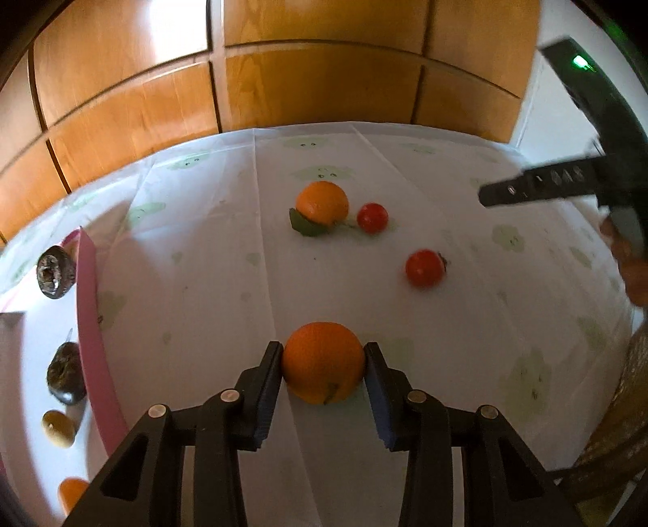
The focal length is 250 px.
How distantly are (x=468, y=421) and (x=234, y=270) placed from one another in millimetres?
165

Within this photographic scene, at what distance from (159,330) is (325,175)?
0.223m

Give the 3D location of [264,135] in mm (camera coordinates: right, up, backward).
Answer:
(-90, 230, -332)

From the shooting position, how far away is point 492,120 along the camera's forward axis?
0.432m

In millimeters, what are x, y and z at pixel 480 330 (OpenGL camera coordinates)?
(113, -34, -148)

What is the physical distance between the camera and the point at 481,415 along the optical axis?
59 millimetres

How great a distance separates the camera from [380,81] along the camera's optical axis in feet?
1.130

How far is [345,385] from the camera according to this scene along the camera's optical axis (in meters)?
0.096

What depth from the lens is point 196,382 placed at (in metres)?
0.119

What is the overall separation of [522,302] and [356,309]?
153mm

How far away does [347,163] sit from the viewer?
0.281 meters

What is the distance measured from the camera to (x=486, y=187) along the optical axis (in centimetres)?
15.4

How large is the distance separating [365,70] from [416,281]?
0.415 m

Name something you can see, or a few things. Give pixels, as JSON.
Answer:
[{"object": "pink tray", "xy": [91, 324]}]

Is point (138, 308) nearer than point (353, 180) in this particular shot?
Yes

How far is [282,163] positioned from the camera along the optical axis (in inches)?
10.75

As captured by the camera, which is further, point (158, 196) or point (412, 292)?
point (158, 196)

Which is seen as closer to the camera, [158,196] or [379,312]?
[379,312]
